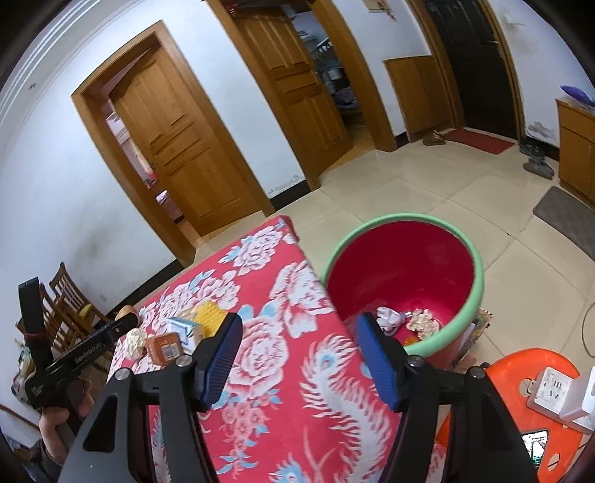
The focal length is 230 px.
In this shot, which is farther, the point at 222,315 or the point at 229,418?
the point at 222,315

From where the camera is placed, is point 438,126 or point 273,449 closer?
point 273,449

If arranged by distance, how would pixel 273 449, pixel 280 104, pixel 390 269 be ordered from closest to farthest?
pixel 273 449, pixel 390 269, pixel 280 104

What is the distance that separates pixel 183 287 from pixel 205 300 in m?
0.12

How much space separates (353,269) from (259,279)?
0.545 ft

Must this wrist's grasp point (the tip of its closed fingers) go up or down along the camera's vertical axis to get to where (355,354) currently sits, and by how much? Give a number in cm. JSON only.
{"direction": "down", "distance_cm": 5.9}

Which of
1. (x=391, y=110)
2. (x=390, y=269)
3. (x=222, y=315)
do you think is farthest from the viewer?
(x=391, y=110)

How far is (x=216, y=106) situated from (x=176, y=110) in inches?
18.47

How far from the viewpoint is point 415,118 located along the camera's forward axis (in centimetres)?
173.1

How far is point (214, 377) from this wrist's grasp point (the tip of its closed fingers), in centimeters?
6.5

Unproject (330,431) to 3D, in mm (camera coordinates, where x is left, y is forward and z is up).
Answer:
(-28, 158, -154)

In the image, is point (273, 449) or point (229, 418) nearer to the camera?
point (273, 449)

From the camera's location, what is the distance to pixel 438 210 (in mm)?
1068

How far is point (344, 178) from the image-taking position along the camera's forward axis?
184.7 centimetres

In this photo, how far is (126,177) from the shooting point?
1364 mm

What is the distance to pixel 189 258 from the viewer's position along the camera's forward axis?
1.92 metres

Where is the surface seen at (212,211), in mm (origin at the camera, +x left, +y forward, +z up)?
(842, 2083, 453)

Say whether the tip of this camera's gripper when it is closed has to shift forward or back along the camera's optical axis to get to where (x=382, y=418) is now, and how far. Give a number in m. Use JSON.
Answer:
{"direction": "forward", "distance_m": 0.019}

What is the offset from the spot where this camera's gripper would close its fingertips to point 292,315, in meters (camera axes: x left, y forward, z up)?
(0.009, 0.155, -0.036)

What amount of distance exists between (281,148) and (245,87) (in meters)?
0.58

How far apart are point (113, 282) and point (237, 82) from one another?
2146mm

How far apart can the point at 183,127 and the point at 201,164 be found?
0.39 meters

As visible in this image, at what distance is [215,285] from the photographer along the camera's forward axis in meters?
0.42

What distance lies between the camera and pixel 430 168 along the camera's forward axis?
1409mm

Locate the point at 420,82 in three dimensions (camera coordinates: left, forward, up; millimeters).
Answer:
(-1196, 1493, 1725)

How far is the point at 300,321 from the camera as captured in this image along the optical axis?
0.888 feet

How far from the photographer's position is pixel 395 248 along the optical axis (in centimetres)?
38.6
